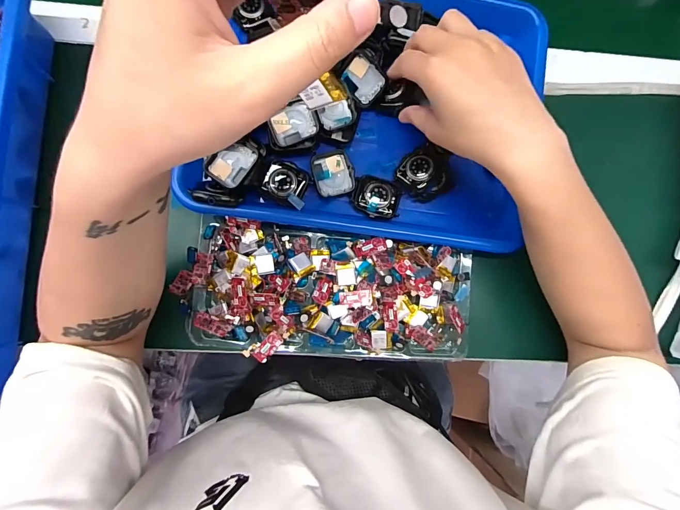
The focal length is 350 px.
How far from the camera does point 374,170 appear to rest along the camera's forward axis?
0.34 metres

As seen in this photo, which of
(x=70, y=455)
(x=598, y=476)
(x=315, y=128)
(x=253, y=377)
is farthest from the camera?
(x=253, y=377)

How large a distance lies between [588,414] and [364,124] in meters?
0.30

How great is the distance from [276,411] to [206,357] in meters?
0.22

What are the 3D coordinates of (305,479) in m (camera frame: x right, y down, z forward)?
(-0.024, 0.161, 0.254)

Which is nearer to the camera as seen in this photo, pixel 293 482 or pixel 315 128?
pixel 293 482

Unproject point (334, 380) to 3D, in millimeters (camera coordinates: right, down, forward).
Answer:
(-6, 155, 436)

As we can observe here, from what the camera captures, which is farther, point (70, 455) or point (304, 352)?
point (304, 352)

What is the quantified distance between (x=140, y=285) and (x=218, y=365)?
1.095ft

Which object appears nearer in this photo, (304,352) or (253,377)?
(304,352)

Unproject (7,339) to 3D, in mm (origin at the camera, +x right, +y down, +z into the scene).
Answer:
(-290, 74, 308)

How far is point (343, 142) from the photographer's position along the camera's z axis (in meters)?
0.34

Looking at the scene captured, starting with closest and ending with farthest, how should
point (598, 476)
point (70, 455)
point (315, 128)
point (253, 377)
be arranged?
point (70, 455), point (598, 476), point (315, 128), point (253, 377)

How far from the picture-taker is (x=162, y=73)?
108mm

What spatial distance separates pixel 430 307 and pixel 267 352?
0.16 metres

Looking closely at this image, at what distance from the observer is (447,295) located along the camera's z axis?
330 millimetres

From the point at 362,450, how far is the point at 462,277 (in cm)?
18.0

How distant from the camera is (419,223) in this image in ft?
1.13

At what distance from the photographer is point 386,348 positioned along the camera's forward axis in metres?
0.34

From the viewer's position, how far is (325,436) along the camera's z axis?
12.58 inches

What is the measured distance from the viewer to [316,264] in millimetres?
335

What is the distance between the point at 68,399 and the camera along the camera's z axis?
0.22m

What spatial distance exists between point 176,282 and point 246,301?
7.1 centimetres
